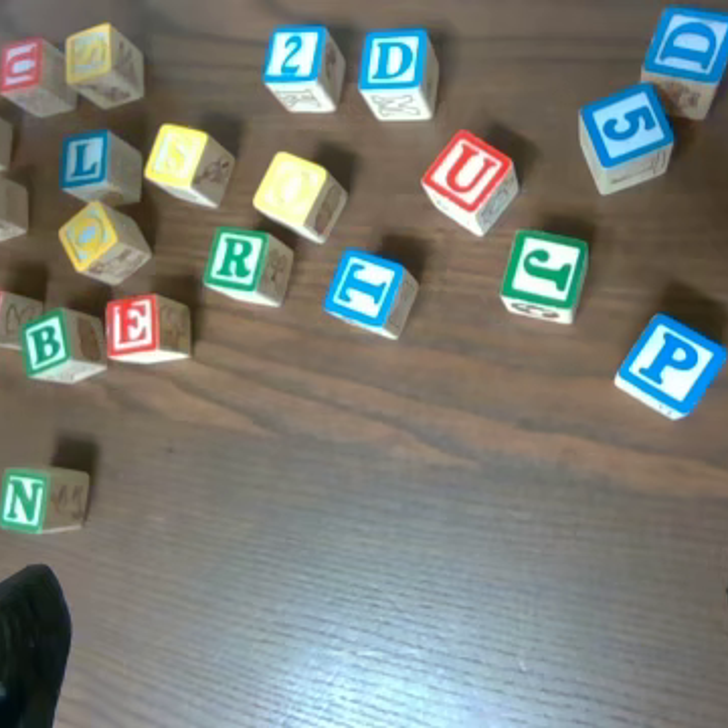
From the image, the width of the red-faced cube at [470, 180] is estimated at four centimetres.
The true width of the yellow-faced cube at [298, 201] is four centimetres.
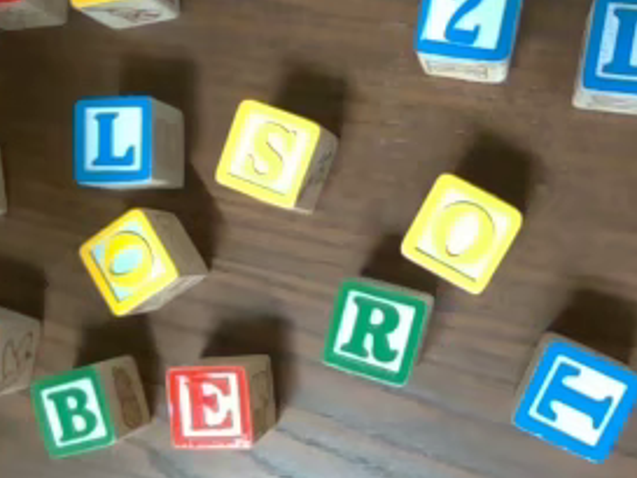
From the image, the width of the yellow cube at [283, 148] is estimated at four centimetres.
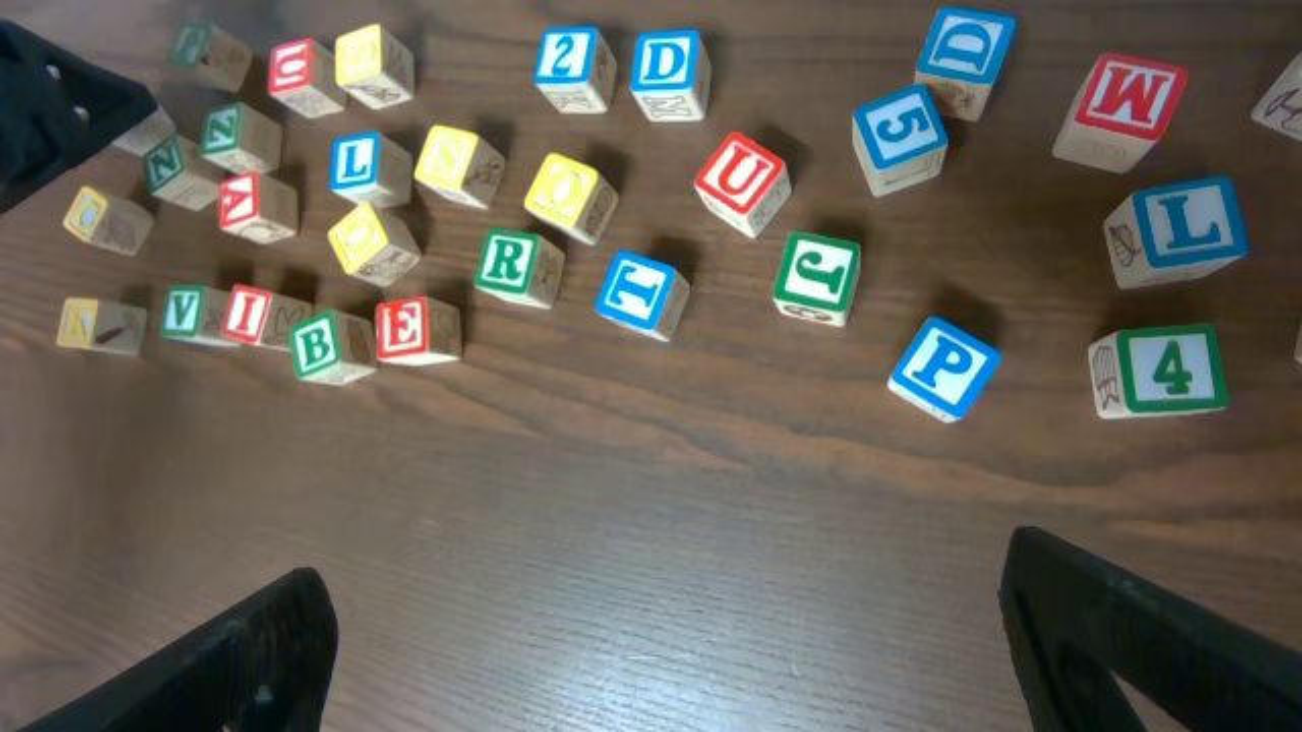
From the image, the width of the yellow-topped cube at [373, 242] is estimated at four centimetres.
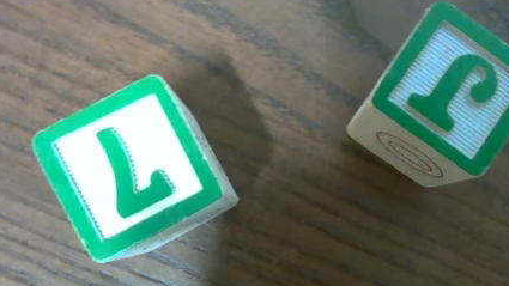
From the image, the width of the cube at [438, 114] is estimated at three centimetres.
